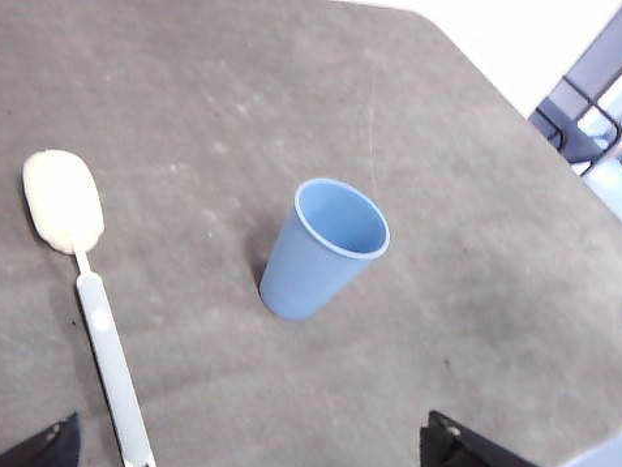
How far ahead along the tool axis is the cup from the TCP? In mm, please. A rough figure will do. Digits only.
303
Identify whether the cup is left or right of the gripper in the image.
right
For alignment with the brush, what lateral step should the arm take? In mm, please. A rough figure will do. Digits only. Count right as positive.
-114
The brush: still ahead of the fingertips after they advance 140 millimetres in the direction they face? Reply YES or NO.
YES
